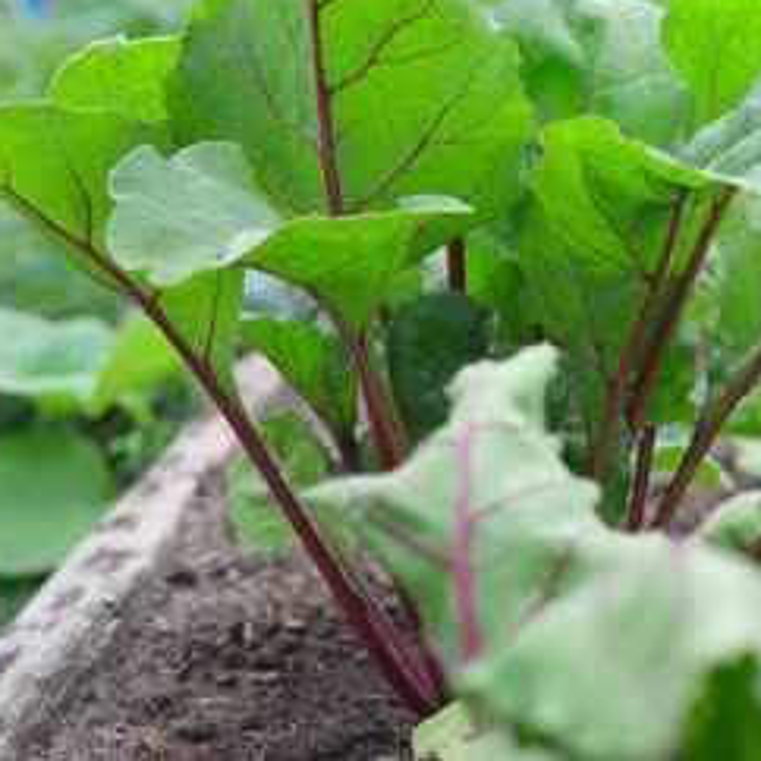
Please, the length of the red stem near <268, 476>? (in m) A rough figure will do. Answer in a sentence. Tip to tip, the red stem near <268, 476> measures about 0.22 metres.
I want to know how far the red stem near <268, 476> is from the green beet leaf near <353, 48>. (in m) A rough figure will do. Answer in a sentence. The distance of the red stem near <268, 476> from the green beet leaf near <353, 48> is about 0.14 metres.
Please tell me the depth of the green beet leaf near <353, 48> as seen from the camera. (in m) A rough figure will do. Answer in a sentence. The green beet leaf near <353, 48> appears at a camera distance of 0.79 metres.
